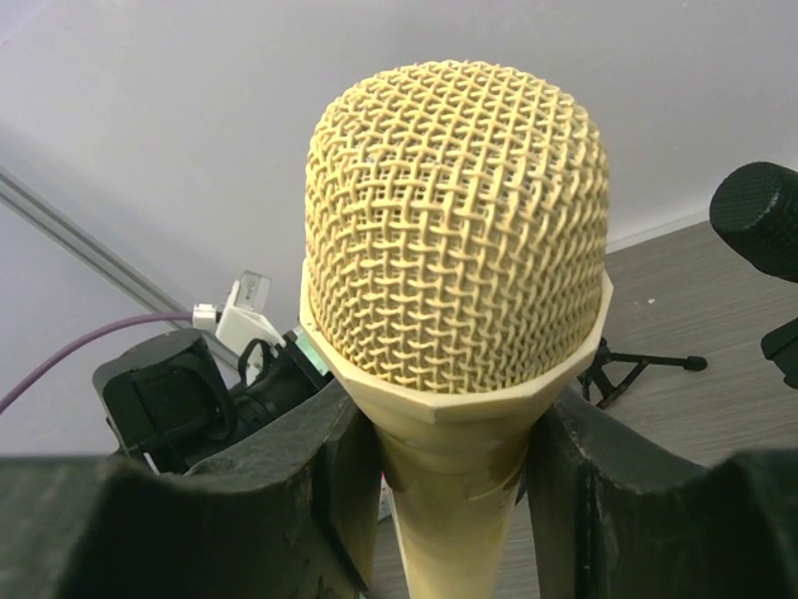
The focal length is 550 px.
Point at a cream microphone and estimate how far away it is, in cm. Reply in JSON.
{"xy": [455, 285], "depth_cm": 7.3}
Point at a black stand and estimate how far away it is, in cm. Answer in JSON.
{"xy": [694, 364], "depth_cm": 55.7}
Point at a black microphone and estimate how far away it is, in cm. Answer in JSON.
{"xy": [783, 219], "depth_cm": 22.4}
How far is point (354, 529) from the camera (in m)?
0.100
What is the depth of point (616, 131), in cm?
65.5
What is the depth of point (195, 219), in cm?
82.2
